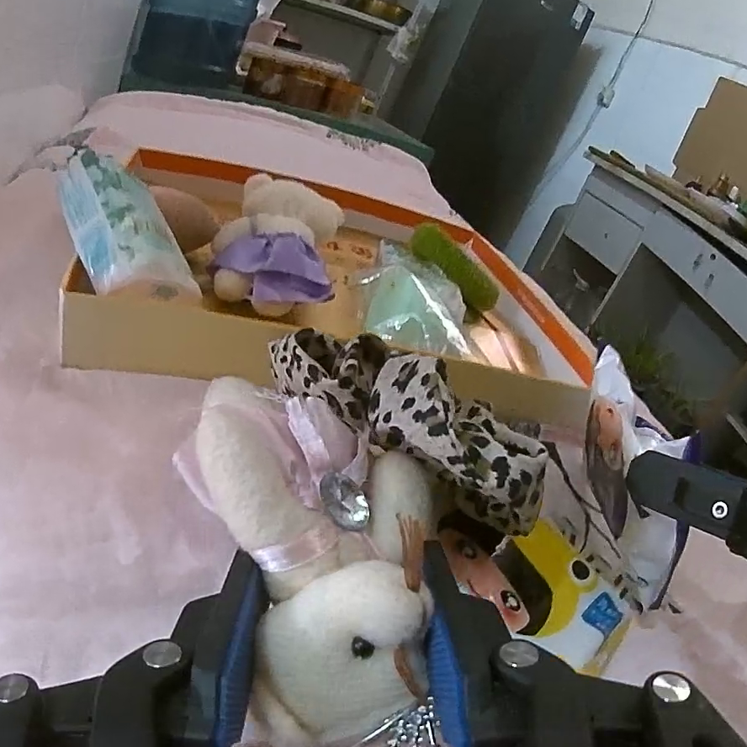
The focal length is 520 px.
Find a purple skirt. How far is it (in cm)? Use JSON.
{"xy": [285, 268], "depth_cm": 24.4}
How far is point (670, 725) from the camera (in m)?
0.053
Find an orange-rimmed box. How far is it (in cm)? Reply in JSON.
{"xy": [556, 363], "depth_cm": 33.1}
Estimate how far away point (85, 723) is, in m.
0.062
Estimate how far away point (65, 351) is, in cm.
18.0
